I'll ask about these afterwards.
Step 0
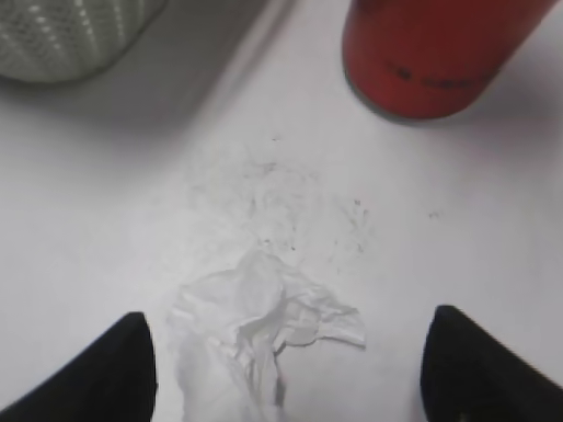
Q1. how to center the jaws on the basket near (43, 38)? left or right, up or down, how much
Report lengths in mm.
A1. left by 62 mm / up by 63 mm

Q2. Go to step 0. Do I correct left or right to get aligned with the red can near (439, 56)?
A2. right

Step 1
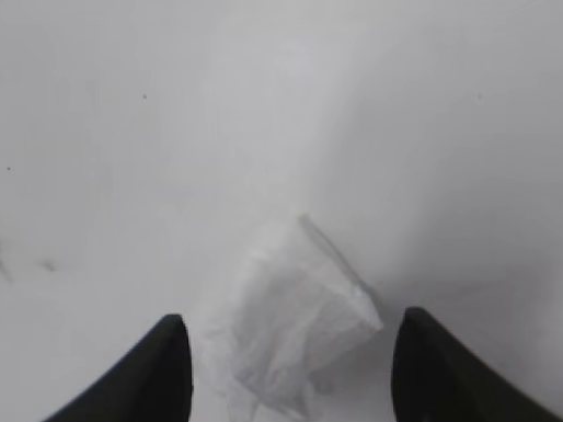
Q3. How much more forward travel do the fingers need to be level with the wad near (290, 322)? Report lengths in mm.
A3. 55 mm

